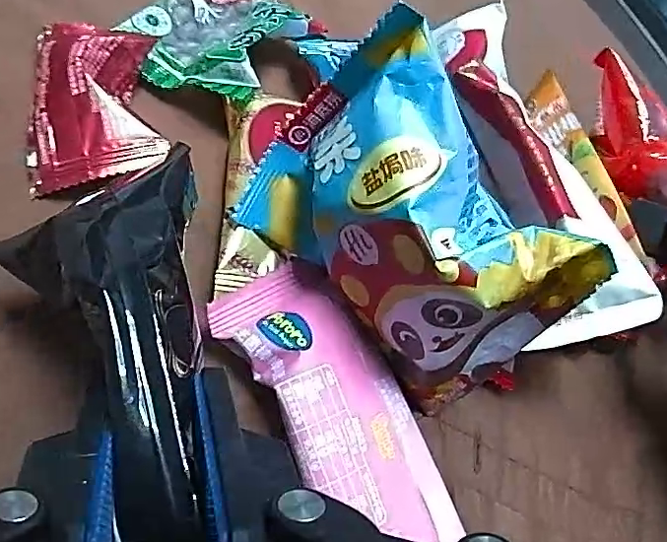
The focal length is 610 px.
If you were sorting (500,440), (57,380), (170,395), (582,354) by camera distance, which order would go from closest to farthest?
(170,395) → (57,380) → (500,440) → (582,354)

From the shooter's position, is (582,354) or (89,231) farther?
(582,354)

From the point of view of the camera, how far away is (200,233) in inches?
6.87

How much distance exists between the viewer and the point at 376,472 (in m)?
0.151

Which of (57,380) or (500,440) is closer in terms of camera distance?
(57,380)

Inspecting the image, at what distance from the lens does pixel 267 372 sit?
0.499 feet

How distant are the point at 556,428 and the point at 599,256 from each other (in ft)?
0.348

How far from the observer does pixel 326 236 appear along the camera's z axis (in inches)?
6.12

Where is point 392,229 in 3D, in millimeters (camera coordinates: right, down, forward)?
(14, -10, 142)

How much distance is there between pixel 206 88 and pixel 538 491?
182 millimetres

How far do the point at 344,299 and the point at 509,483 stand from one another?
8.9cm

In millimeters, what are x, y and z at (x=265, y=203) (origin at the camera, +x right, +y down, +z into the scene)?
(-19, -19, 167)

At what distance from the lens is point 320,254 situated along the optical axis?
0.558ft

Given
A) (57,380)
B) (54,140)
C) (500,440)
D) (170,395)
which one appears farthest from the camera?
(500,440)

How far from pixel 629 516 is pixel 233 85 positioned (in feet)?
0.746

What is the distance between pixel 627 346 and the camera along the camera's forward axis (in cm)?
26.2

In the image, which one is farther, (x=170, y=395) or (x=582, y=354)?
(x=582, y=354)

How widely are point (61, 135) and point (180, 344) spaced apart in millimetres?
88

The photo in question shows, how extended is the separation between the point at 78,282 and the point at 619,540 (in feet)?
0.728

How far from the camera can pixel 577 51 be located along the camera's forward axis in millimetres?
369

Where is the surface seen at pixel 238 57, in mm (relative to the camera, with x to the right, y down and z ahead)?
(-31, -75, 204)

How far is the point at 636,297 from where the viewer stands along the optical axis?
0.187 metres

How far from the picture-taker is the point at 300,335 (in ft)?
0.524
